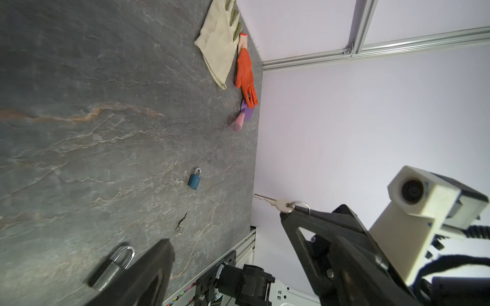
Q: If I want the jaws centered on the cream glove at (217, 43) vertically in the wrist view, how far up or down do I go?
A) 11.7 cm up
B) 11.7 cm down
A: A
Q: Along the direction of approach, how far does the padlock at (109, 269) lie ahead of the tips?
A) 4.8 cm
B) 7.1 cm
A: B
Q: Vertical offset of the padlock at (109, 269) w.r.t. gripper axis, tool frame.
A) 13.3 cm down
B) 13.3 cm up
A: A
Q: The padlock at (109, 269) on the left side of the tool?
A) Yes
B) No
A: A
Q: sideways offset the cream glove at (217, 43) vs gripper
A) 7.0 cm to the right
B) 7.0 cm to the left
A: B
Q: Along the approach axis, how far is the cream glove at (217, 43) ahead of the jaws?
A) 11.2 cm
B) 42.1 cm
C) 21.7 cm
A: B
